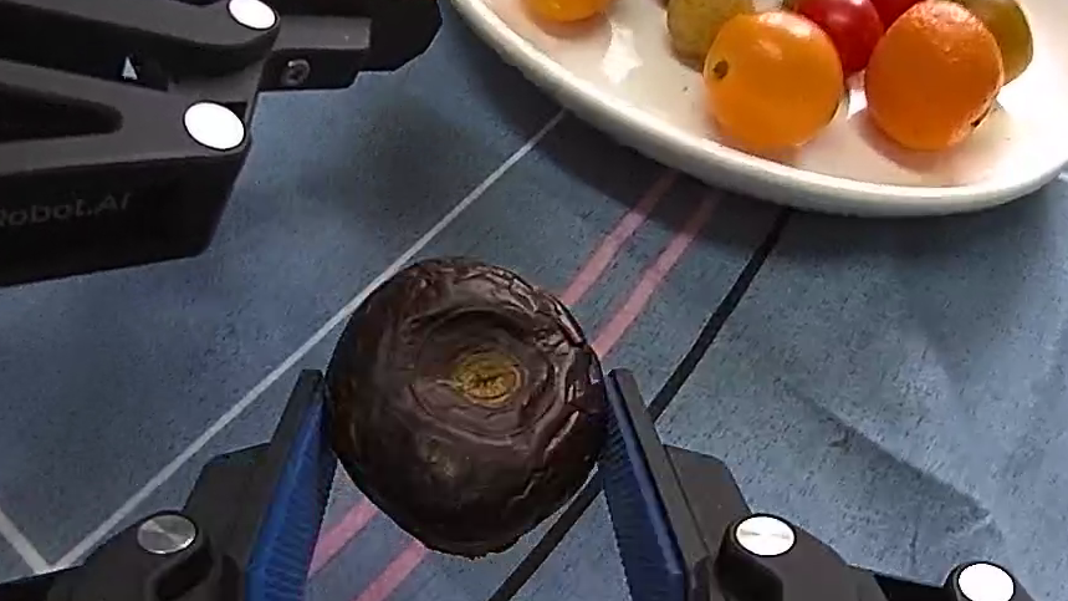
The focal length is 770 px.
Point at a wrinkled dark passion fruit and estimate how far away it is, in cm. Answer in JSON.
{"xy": [466, 407], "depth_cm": 10.6}
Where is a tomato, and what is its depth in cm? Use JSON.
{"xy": [847, 14], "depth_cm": 20.7}
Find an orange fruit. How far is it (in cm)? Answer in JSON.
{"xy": [936, 65], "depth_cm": 18.0}
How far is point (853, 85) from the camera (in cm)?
22.2
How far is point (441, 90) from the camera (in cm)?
22.9
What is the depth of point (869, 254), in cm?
18.4
